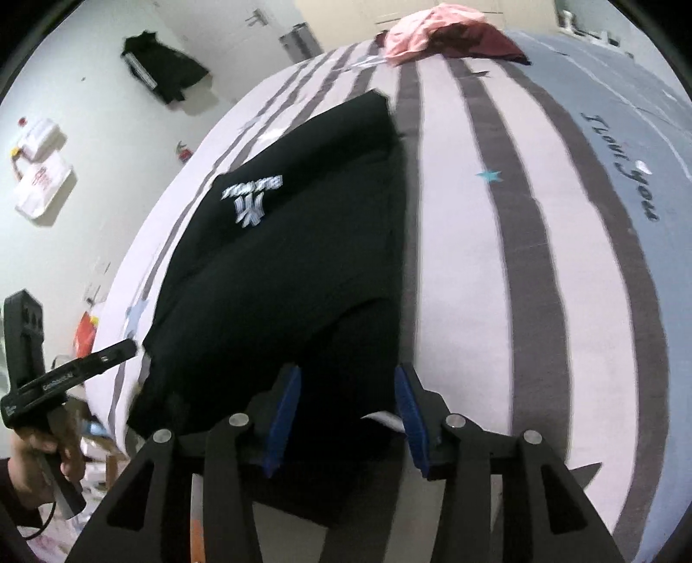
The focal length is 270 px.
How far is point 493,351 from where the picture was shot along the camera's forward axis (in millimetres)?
142

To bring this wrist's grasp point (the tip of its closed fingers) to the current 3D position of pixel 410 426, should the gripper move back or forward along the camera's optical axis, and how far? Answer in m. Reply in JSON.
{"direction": "back", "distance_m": 0.042}

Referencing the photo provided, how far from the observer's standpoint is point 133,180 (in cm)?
134.9

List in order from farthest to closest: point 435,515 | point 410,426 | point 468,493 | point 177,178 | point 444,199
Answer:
point 177,178 → point 444,199 → point 435,515 → point 410,426 → point 468,493

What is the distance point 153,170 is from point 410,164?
2.18 meters

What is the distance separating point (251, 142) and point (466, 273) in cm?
50.2

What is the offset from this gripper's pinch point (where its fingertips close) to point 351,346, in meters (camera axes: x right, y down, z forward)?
(0.002, -0.008, 0.038)

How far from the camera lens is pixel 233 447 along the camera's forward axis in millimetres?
64

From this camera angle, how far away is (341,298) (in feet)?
0.58

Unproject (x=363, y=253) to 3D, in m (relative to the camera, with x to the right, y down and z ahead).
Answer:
(0.013, -0.034, 0.188)

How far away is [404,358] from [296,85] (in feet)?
2.68

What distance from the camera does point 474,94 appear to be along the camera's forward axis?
0.26 m

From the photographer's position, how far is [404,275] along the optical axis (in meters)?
0.19

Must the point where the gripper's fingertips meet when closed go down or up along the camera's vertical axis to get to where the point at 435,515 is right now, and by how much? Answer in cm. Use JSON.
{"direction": "down", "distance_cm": 8.7}

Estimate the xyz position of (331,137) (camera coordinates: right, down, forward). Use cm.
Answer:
(-1.4, -15.9, 22.4)

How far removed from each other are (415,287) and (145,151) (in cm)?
229.3

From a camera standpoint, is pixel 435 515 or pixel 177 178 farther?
pixel 177 178

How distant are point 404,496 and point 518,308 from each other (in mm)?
136

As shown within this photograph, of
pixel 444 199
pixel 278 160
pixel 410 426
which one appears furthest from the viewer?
pixel 278 160

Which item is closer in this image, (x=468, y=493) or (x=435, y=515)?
(x=468, y=493)

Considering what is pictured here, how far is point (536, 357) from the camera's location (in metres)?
0.13

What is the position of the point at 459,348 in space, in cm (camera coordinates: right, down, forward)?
(7.0, 2.9, 15.2)

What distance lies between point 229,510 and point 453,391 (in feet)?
0.44

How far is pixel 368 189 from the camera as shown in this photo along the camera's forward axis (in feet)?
0.70

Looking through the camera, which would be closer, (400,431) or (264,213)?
(400,431)

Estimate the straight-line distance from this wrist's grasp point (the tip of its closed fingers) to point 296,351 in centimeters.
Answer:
5.6

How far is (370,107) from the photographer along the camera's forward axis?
214mm
